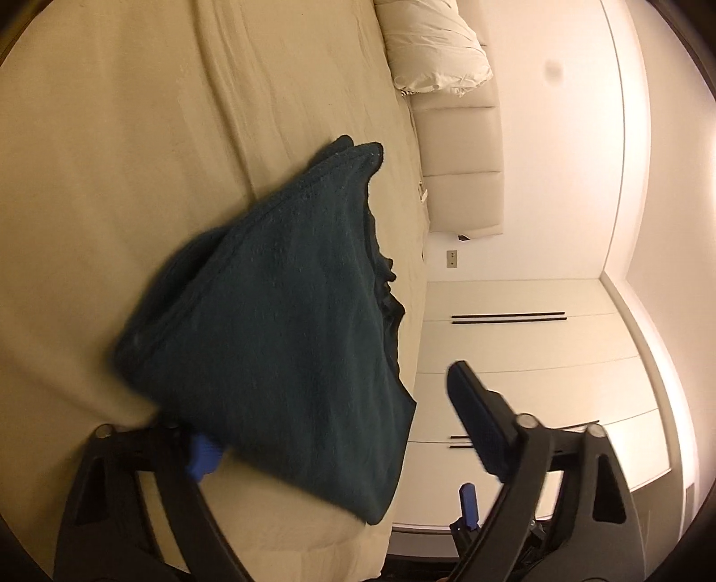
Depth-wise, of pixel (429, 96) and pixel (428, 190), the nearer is pixel (429, 96).
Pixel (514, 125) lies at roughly 1.43 meters from the camera.
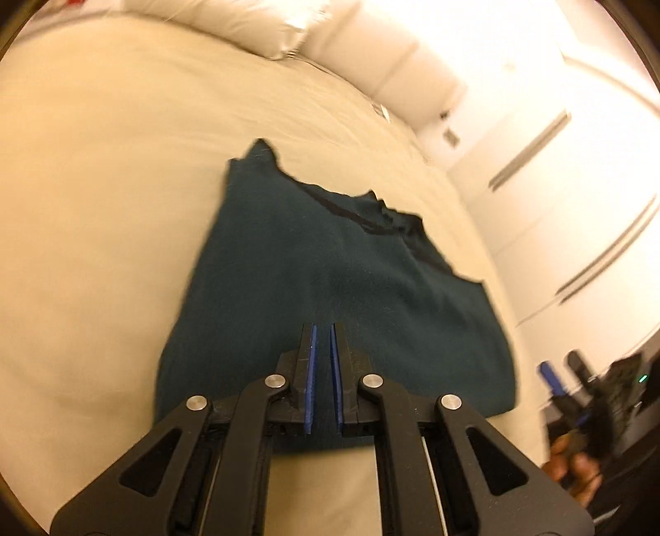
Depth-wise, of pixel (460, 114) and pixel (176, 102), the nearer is pixel (176, 102).
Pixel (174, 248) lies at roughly 0.16 meters from the camera.
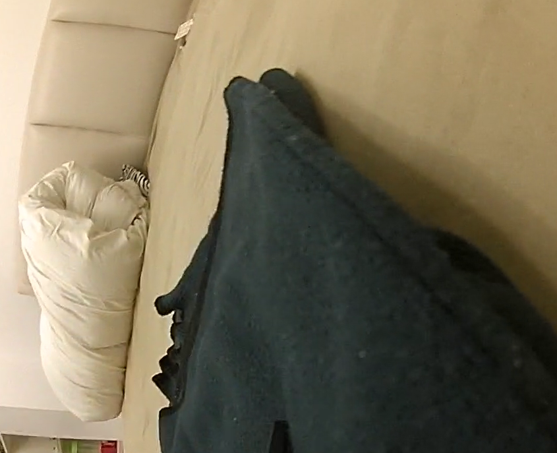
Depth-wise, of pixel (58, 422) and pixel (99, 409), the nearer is pixel (99, 409).
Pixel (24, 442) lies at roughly 2.19 meters from the camera.
